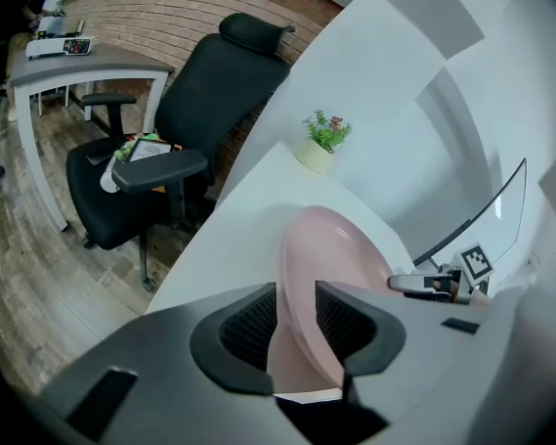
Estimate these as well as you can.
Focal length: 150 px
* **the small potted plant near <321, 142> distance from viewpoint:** 15.2 inches
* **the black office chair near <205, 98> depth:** 17.1 inches
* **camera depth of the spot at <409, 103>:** 12.4 inches
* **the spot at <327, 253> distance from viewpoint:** 8.5 inches
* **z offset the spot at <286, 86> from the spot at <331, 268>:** 7.7 inches
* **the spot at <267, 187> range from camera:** 9.5 inches
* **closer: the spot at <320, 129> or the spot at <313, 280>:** the spot at <313, 280>
